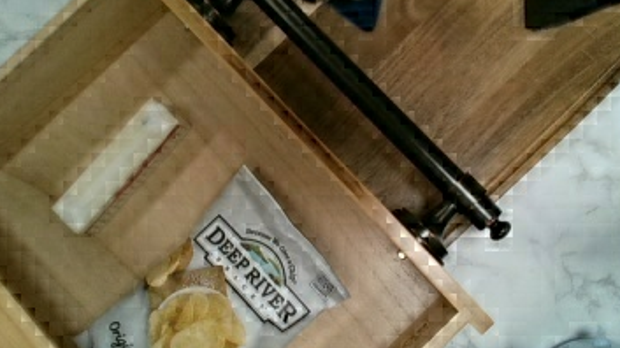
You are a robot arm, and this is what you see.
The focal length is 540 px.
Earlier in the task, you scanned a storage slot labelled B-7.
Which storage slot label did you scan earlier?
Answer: B-7
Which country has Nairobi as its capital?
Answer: Kenya
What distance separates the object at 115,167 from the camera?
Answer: 41.3 cm
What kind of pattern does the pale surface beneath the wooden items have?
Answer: Grey-and-white marbling
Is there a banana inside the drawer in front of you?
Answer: No, there isn't a banana in the drawer.
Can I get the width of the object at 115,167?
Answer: 3.3 cm
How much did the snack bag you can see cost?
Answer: Can't tell from the photo
